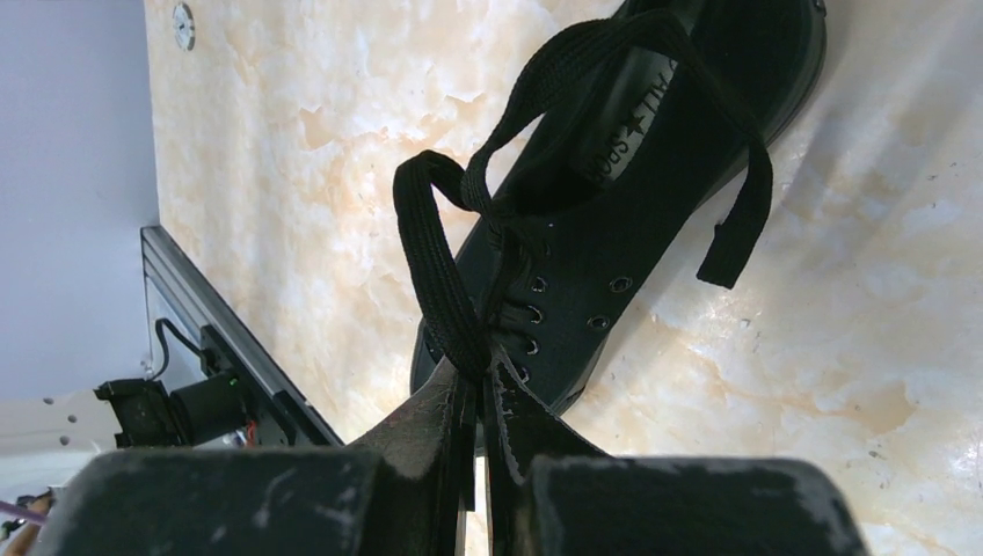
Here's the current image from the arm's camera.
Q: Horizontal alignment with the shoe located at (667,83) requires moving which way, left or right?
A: Right.
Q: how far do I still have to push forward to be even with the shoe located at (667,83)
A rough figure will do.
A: 7 cm.
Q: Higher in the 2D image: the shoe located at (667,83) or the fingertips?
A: The shoe located at (667,83).
